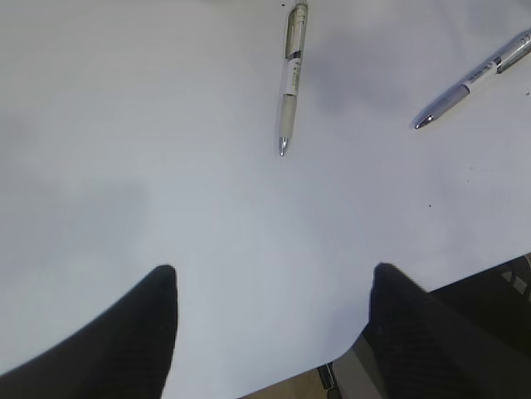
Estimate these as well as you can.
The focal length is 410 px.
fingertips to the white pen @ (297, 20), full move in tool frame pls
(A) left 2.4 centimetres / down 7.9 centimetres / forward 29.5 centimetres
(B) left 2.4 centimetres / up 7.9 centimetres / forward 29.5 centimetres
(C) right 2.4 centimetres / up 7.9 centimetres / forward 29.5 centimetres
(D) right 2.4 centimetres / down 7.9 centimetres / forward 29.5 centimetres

C

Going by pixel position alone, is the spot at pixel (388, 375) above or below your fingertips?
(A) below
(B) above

A

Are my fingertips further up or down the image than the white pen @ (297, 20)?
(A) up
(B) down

B

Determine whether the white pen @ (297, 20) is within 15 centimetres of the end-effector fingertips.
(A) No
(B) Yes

A

